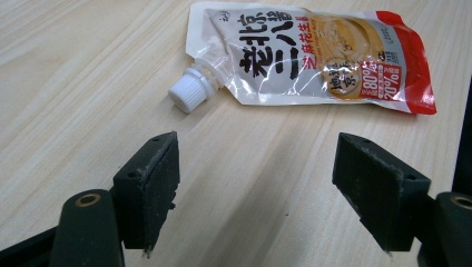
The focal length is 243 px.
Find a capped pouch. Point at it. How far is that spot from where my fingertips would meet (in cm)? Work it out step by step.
Where the fingertips would meet: pixel (256, 149), depth ≈ 11.4 cm
Capped pouch: pixel (312, 58), depth ≈ 14.6 cm
Ahead = object depth − fingertip depth = 14.6 − 11.4 = 3.2 cm
Right of the fingertips ≈ 3.7 cm
Down from the fingertips ≈ -5.3 cm
Distance = √(ahead² + right² + down²) = √(3.2² + 3.7² + (-5.3)²) = 7.2 cm
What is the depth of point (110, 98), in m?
0.14
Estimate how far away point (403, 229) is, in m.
0.06
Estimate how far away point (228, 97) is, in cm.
14.9
